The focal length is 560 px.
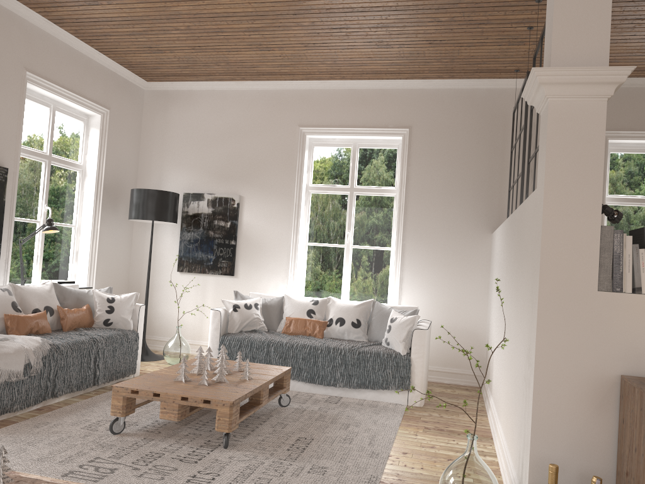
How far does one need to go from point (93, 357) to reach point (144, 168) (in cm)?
290

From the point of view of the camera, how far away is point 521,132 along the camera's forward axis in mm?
4600

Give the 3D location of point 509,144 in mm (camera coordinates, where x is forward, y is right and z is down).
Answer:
(5634, 1890, -982)

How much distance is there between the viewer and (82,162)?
19.3 feet

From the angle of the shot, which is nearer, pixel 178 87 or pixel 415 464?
pixel 415 464

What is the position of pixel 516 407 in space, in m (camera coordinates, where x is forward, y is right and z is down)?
(2.87, 1.00, 0.85)

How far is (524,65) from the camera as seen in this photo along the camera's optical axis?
521cm

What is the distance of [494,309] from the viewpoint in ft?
15.4

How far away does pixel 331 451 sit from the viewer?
3325 mm

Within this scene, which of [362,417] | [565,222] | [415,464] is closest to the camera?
[565,222]

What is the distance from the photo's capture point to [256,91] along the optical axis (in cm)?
630

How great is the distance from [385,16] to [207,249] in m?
3.19

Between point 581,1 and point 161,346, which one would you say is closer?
point 581,1

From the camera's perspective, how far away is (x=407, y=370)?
4588mm

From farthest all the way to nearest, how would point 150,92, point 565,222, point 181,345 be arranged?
point 150,92 → point 181,345 → point 565,222

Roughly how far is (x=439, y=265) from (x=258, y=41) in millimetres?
2805

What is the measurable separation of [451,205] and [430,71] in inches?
53.4

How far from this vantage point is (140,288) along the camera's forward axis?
6492 millimetres

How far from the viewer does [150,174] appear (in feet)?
21.5

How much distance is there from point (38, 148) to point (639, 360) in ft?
17.0

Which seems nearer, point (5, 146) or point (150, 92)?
point (5, 146)

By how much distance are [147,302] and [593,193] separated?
4.73 m

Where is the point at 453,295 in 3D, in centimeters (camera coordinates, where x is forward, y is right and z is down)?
(568, 133, 54)
